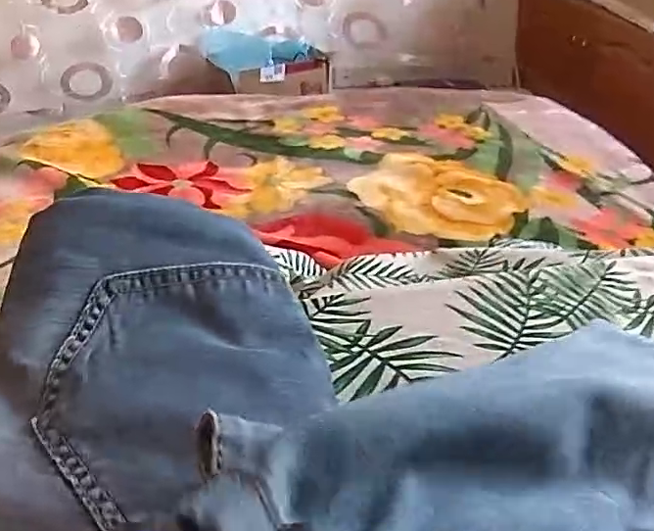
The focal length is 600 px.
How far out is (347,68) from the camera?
6.471 ft

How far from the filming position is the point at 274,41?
1.850 metres

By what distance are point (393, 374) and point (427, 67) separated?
6.314 ft

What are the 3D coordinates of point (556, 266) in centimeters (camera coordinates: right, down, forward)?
(15.8, -0.5, 39.7)

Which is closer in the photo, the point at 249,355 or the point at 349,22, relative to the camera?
the point at 249,355

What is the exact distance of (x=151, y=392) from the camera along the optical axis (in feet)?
0.705

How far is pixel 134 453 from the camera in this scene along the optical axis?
0.632 feet

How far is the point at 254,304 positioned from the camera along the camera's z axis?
274 mm

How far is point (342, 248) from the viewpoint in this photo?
868 mm

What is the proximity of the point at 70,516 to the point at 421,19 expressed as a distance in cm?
204.6

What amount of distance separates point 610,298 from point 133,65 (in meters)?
1.724

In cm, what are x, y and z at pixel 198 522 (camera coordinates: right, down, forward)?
(-2.7, 5.5, 12.0)

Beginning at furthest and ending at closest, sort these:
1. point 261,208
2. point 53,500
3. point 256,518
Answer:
point 261,208
point 53,500
point 256,518

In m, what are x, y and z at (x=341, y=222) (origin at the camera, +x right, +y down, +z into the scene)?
(0.022, -0.065, 0.927)

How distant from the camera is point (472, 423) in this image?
177 mm

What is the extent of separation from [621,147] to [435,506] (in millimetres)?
1336

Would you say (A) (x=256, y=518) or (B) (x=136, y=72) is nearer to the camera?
(A) (x=256, y=518)

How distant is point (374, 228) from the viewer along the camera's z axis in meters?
0.918

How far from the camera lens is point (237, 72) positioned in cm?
172.5

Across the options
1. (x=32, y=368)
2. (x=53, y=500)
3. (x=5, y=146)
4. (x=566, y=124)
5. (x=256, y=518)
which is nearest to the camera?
(x=256, y=518)

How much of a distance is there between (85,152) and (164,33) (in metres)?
0.890

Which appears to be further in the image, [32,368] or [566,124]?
[566,124]

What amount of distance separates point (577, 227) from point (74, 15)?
4.902 ft
